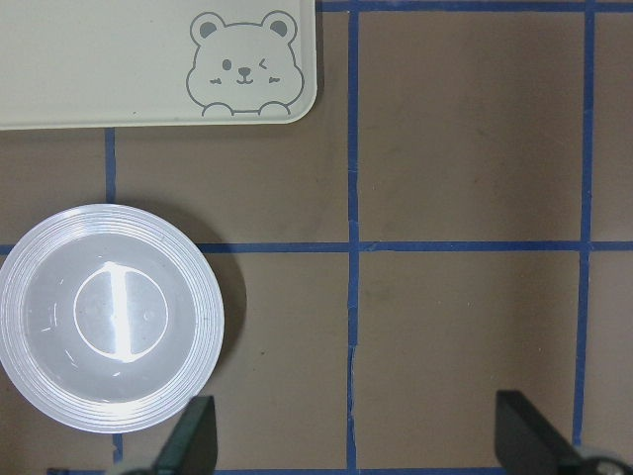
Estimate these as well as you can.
**Question:** What is the depth gap between the gripper fingertips and the plate near (x=113, y=312), along the approach direction only?
**Answer:** 305 mm

**Question:** gripper to the plate near (x=113, y=312): go left or go right?
**Answer:** left

